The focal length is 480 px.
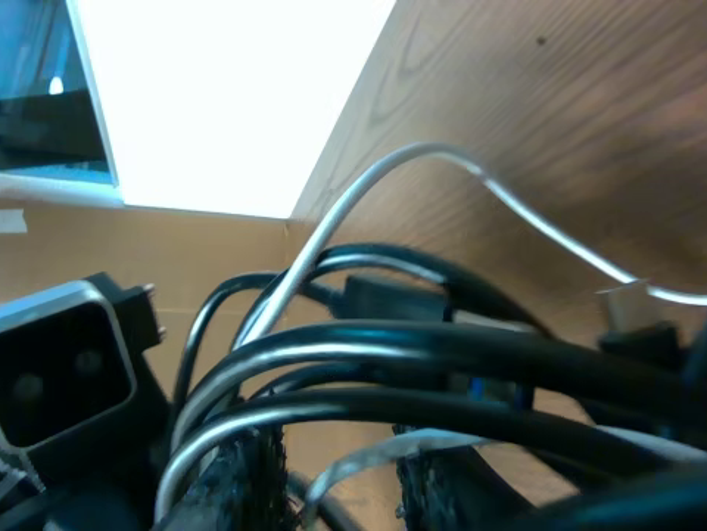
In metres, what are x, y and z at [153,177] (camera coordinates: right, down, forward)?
(-0.386, -0.169, 0.896)

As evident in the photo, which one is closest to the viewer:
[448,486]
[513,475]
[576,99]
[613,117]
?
[448,486]

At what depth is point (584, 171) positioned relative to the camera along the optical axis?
0.871 feet

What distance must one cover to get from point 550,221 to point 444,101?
0.178m

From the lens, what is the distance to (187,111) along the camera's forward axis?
0.726 meters

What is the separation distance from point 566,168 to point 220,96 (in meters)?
0.561

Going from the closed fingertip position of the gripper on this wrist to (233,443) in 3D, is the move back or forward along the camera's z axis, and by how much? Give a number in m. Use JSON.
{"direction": "back", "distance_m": 0.017}

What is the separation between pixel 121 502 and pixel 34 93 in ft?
2.792

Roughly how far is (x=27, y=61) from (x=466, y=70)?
67.7cm

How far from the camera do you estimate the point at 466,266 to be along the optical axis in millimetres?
368

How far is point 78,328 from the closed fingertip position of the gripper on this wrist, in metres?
0.095

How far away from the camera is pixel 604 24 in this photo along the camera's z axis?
258 mm

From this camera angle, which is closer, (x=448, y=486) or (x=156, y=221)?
(x=448, y=486)

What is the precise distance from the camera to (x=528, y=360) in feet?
0.226

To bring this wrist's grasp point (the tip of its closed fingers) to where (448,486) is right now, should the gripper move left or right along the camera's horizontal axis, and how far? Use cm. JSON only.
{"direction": "right", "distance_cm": 2.0}

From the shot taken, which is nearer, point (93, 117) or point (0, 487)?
point (0, 487)

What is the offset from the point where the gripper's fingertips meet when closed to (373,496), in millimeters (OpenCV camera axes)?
(27, 210, 413)

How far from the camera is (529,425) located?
70 millimetres

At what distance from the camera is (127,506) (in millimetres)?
138

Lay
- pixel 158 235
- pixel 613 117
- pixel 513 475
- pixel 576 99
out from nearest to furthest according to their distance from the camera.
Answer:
pixel 613 117, pixel 576 99, pixel 513 475, pixel 158 235

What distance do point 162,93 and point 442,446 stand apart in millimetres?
735

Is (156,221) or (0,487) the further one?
(156,221)

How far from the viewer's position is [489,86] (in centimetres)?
35.3

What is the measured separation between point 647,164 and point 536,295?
0.312 ft

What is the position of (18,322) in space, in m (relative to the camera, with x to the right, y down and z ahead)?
(-0.099, 0.017, 0.134)

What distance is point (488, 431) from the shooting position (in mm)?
69

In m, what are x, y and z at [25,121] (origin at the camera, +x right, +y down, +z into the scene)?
(-0.597, -0.262, 0.823)
